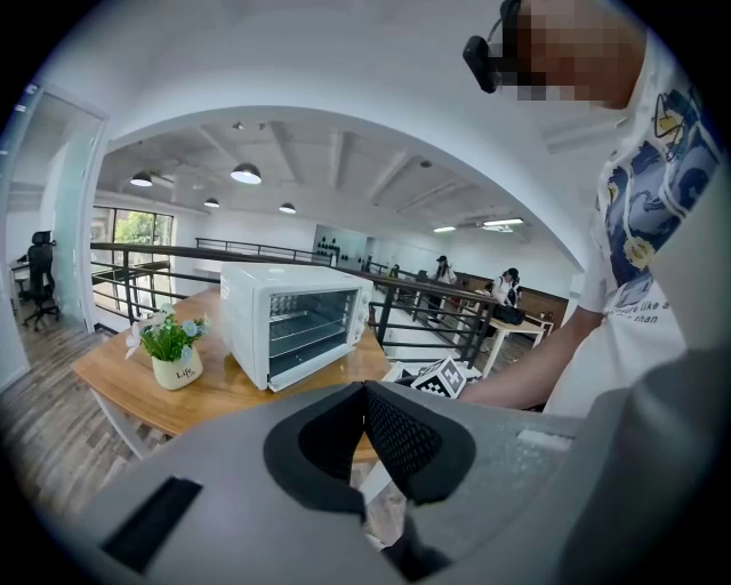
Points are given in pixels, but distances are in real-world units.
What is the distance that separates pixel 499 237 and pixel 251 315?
6.523m

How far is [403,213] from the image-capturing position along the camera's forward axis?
594.9 cm

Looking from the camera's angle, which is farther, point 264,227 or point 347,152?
point 264,227

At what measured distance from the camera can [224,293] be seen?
15.63 inches

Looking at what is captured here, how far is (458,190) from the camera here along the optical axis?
3.650 meters

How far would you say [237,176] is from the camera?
2.194 meters

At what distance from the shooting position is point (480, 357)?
2519mm

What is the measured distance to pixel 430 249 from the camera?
255.75 inches

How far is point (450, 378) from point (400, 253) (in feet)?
20.993

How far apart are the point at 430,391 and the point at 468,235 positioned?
6.794 meters

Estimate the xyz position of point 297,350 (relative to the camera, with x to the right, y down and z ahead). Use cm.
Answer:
(-18.1, 15.6, 43.9)

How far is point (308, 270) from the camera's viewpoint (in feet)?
1.891

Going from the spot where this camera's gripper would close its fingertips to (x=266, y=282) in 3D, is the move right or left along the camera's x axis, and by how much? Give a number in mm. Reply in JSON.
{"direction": "left", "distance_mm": 199}

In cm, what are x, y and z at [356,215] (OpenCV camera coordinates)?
(-24.7, -270.4, 567.1)

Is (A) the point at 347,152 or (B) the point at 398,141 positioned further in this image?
(A) the point at 347,152

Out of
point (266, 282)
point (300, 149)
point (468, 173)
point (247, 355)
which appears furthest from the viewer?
point (300, 149)

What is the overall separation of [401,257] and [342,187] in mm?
3286

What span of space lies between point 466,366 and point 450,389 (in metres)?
2.133

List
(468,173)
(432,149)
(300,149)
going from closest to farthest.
(432,149)
(468,173)
(300,149)

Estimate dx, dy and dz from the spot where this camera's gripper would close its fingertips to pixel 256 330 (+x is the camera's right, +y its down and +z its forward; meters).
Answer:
(-0.225, 0.023, 0.201)

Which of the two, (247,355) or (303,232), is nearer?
(247,355)

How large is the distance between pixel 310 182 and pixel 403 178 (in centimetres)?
296.7

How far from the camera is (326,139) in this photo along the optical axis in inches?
119.80

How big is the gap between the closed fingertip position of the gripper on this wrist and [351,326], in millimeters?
512

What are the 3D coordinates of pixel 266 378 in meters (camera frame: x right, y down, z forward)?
(-0.230, 0.203, 0.351)

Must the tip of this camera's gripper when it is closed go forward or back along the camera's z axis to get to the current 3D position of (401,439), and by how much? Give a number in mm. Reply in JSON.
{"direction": "back", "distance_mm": 44}

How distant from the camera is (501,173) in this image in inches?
52.73
